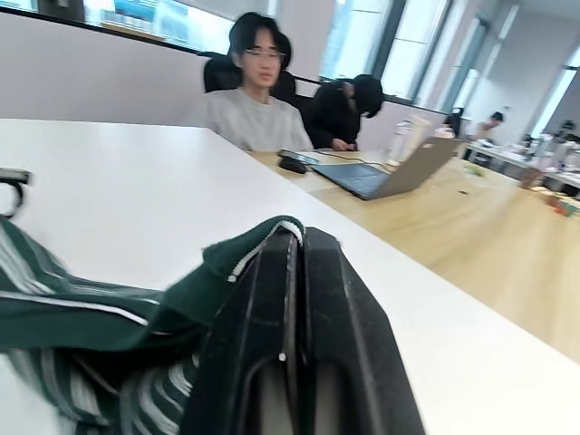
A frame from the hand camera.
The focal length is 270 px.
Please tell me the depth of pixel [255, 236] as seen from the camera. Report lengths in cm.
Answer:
9.4 cm
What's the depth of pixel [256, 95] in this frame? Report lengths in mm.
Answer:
1041 mm
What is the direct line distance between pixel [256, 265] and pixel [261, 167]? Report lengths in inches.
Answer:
30.0 in
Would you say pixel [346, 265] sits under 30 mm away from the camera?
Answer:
no
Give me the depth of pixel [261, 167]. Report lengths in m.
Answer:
0.800 m
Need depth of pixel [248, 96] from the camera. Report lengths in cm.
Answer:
104.4 cm
